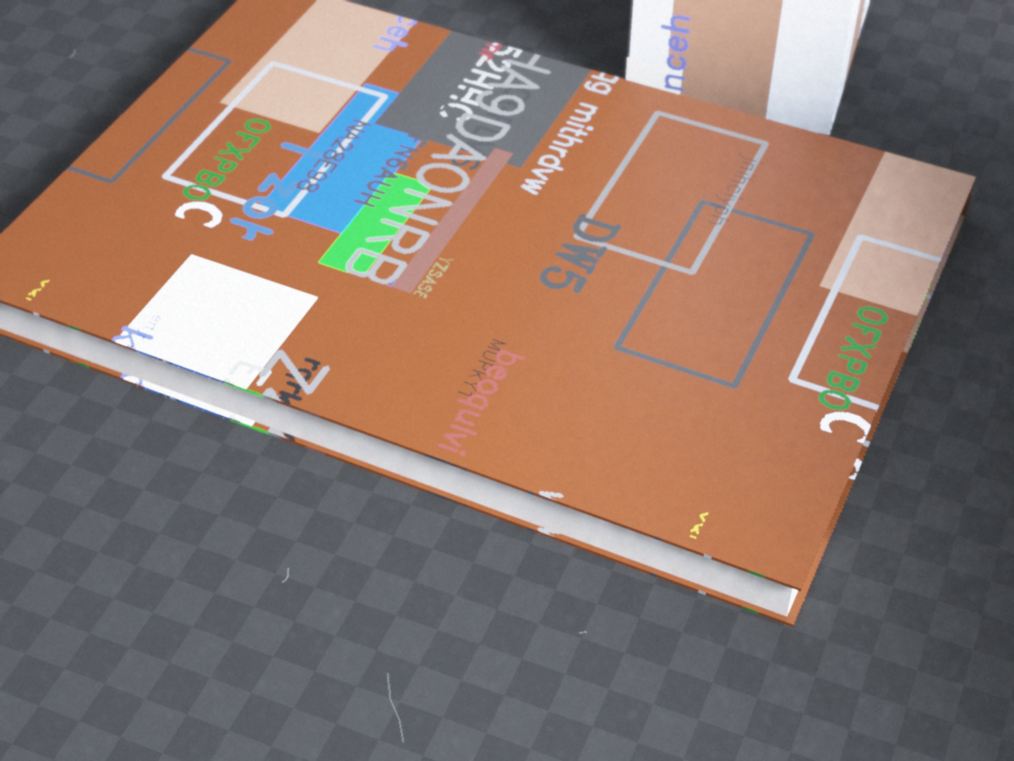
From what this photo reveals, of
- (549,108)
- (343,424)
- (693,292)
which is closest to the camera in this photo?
(343,424)

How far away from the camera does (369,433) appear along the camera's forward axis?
0.39 metres

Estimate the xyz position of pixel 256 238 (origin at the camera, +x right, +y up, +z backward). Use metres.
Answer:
(-0.065, 0.037, -0.438)

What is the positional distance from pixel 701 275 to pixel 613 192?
0.04 m

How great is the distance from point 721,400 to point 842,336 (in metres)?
0.04

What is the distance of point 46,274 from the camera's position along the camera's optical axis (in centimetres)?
42.8

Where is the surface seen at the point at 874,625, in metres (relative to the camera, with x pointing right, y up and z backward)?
(0.081, -0.054, -0.372)

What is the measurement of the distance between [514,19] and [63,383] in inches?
7.70

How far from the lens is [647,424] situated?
394 mm

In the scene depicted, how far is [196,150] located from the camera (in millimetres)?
462

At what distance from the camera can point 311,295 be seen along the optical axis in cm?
42.3

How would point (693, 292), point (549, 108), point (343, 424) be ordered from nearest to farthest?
point (343, 424) → point (693, 292) → point (549, 108)

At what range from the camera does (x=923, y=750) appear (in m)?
0.35

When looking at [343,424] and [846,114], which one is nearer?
[343,424]

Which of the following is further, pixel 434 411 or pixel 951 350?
pixel 951 350

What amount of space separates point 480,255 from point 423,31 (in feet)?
0.33

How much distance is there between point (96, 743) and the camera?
350mm

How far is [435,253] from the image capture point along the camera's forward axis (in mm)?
434

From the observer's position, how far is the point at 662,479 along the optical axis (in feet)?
1.25

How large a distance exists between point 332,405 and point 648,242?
97mm

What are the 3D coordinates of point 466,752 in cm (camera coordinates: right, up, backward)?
(-0.8, -7.7, -34.9)

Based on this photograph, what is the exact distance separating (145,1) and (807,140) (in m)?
0.22

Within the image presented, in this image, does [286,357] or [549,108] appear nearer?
[286,357]
